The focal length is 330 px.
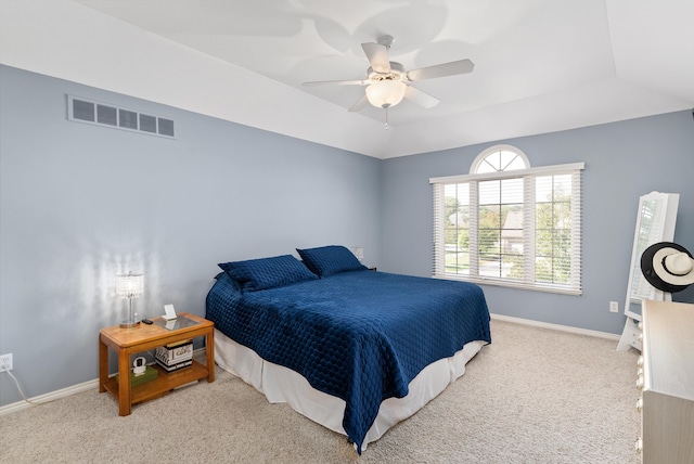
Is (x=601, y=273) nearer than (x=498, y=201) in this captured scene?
Yes

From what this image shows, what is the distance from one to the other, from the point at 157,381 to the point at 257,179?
216cm

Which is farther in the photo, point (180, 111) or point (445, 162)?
point (445, 162)

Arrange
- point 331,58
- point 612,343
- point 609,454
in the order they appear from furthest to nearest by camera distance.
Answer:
point 612,343 > point 331,58 > point 609,454

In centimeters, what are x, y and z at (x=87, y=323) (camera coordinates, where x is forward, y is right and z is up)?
(258, -200, -71)

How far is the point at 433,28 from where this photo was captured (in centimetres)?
238

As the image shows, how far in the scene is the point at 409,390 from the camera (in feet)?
7.23

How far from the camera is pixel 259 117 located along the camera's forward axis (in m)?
3.65

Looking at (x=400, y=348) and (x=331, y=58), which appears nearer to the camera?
(x=400, y=348)

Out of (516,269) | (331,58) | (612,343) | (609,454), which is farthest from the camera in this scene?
(516,269)

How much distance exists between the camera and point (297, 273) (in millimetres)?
3400

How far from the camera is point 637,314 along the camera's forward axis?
3.24 metres

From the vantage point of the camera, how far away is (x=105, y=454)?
1.86 meters

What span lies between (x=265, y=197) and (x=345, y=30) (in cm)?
202

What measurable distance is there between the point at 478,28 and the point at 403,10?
0.60m

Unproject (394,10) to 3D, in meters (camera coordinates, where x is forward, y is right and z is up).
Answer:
(2.17, 0.31, 1.44)

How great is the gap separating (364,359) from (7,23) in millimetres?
2959

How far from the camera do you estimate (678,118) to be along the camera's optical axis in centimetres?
325

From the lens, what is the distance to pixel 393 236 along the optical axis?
17.8 ft

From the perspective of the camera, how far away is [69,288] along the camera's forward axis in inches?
98.7

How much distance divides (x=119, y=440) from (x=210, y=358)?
2.62ft

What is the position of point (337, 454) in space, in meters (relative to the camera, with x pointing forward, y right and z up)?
(1.87, -0.05, -1.24)

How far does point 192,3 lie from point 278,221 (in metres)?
2.29
